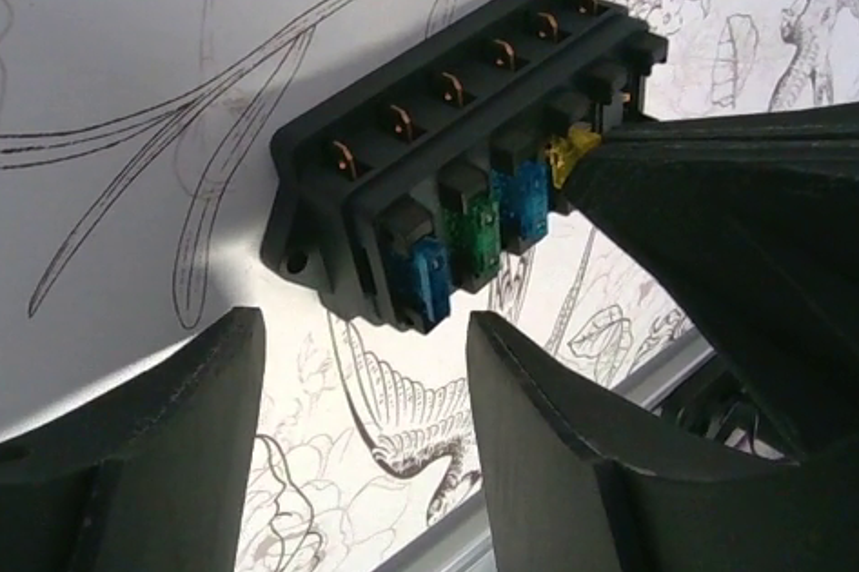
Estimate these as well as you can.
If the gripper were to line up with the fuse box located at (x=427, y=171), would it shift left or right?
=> Right.
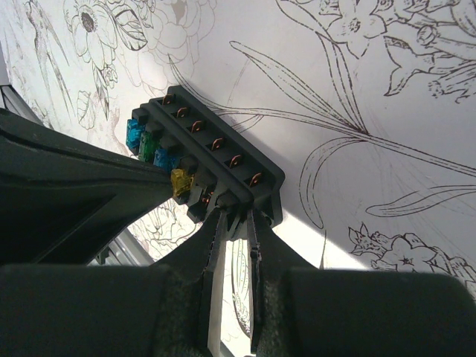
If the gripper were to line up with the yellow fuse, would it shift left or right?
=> Left.
